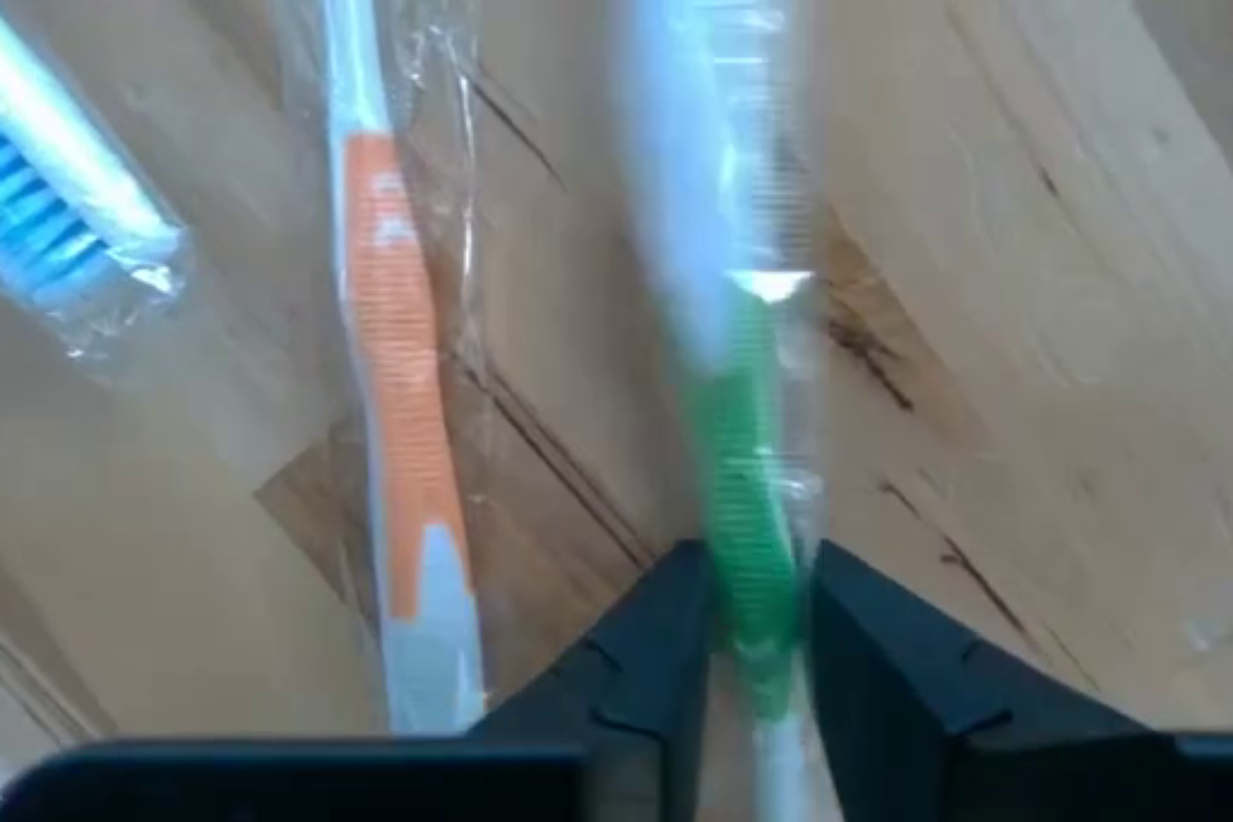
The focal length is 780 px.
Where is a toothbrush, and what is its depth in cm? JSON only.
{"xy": [431, 647], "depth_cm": 10.4}
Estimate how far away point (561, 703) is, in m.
0.062
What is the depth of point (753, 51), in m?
0.096
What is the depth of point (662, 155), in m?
0.097
